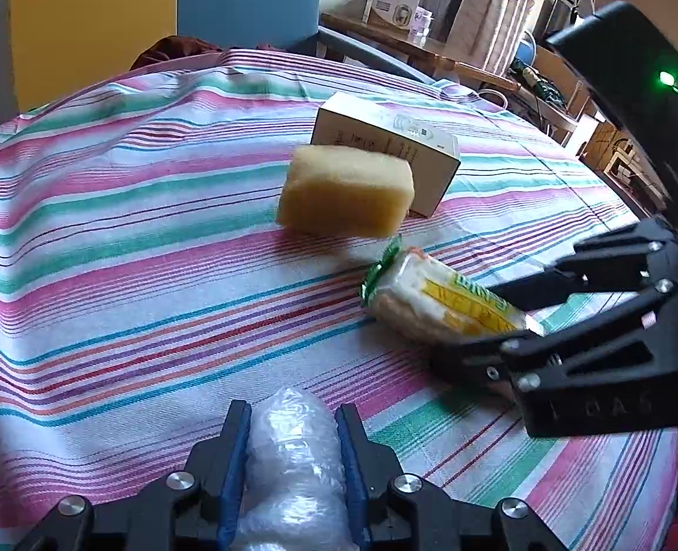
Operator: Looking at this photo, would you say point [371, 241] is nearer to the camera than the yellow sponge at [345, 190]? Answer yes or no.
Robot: No
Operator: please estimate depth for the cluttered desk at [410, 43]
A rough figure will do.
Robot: Around 85 centimetres
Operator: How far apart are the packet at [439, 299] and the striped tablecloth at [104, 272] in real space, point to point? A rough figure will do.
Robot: Around 16 centimetres
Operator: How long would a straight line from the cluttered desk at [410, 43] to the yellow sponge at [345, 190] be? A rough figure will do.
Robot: Around 94 centimetres
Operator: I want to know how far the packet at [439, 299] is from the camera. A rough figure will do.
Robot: Around 16 centimetres
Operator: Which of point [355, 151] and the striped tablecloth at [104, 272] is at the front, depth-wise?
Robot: The striped tablecloth at [104, 272]
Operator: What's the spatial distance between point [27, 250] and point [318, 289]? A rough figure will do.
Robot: Around 16 centimetres
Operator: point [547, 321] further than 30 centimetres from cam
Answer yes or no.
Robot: No
